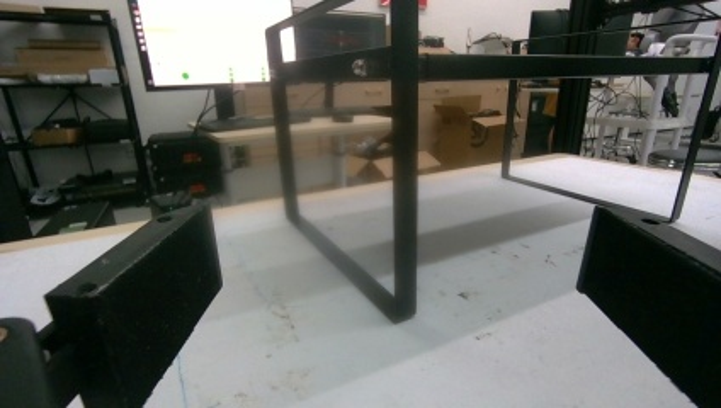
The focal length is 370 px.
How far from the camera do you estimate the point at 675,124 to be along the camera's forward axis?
1.913 meters

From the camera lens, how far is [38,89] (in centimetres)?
250.7

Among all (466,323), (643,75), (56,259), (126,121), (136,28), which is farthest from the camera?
(126,121)

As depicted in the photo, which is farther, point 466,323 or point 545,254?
point 545,254

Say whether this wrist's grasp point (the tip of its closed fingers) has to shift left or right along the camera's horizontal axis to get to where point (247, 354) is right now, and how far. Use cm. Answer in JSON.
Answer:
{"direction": "left", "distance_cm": 7.0}

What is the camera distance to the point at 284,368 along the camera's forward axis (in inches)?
7.31

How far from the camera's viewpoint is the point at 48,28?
239.1cm

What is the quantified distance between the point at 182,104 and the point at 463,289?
305.2 centimetres

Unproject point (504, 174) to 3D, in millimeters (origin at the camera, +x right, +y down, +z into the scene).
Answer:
(213, -43, 540)

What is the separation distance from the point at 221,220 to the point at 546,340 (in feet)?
1.044

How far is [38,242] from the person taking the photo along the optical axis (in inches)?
13.47

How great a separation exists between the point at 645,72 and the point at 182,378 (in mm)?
365

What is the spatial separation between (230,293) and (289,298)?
0.043 meters

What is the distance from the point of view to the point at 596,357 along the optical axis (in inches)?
7.40

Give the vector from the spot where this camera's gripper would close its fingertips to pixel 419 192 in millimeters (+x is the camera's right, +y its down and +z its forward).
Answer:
(65, -20, 352)

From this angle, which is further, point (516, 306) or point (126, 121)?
point (126, 121)

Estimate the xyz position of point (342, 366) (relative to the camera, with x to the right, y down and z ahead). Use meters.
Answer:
(-0.008, 0.083, 0.187)

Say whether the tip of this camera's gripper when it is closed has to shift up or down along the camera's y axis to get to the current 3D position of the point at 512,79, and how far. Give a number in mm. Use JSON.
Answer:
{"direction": "up", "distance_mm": 80}

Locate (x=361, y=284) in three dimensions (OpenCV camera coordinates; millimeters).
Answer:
(2, 57, 257)

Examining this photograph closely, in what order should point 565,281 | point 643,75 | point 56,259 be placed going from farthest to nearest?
point 56,259 > point 643,75 > point 565,281

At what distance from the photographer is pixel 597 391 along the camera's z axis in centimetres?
16.8

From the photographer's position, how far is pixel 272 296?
0.250 meters

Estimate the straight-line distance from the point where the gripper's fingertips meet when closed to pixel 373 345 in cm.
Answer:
11.3

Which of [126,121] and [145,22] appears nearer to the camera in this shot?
[145,22]

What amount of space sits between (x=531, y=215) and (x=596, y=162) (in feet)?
1.107

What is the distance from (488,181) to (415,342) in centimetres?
36.8

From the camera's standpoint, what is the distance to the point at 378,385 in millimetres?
175
